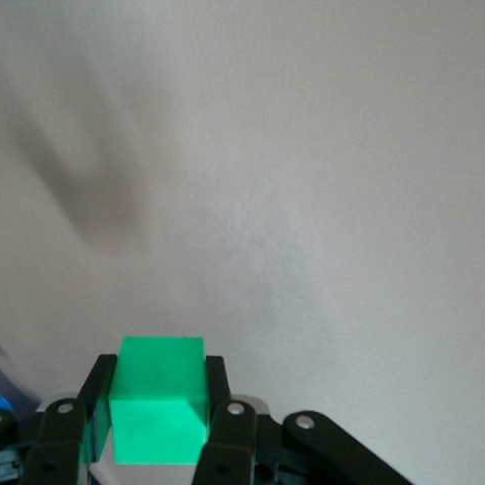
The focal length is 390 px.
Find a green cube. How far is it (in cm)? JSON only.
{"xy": [158, 391], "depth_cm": 13.3}
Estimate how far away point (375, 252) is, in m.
0.254
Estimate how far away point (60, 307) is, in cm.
26.7
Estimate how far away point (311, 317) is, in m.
0.270
